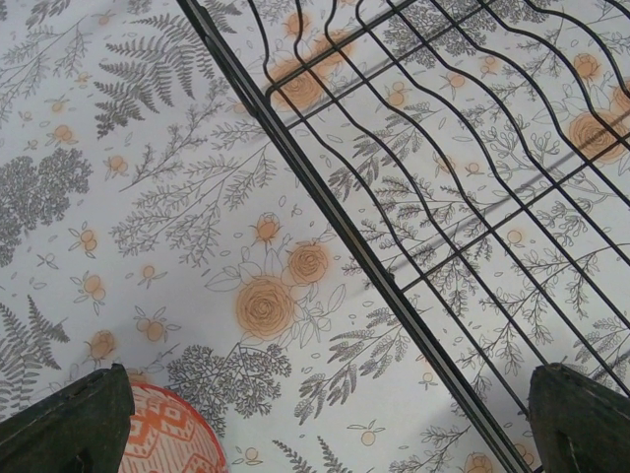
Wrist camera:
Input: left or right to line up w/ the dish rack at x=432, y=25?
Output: Right.
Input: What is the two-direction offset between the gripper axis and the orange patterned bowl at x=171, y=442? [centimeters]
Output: 9.4 cm left, then 15.3 cm down.
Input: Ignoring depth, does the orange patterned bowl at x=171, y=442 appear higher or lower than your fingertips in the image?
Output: Lower.
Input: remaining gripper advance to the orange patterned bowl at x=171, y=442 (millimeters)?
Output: 108 mm.
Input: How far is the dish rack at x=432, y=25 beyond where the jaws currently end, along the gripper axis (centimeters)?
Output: 29.9 cm.
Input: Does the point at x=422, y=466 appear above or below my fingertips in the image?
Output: Below.
